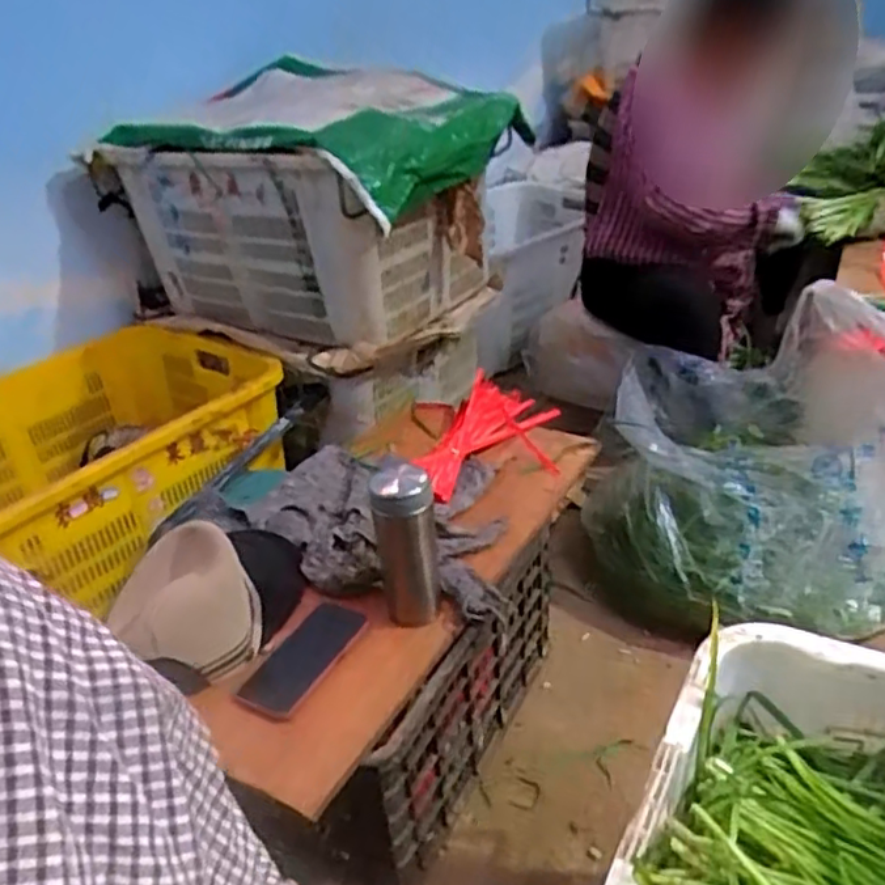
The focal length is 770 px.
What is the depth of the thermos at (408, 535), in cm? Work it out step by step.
Opposite edges: (397, 464), (422, 626)
Actual size parallel to the image plane: about 19.0 cm
Size in the image = sqrt((422 - 397)^2 + (626 - 464)^2) = 164 px
Depth = focal length * actual size / size in the image = 770 * 19.0 / 164 = 89.2 cm
